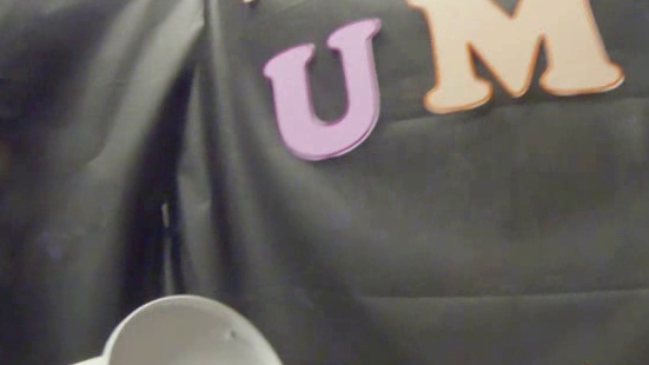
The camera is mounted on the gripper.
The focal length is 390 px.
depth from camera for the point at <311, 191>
Depth: 84.1 cm.

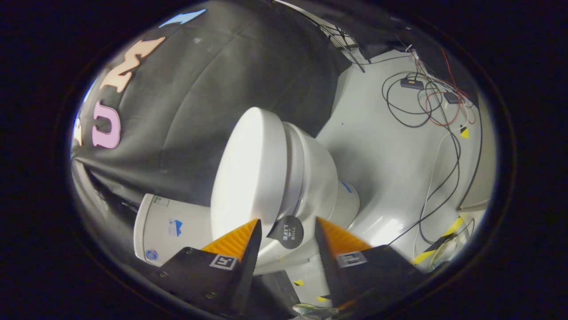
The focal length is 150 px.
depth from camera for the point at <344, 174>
Depth: 63.1 cm.

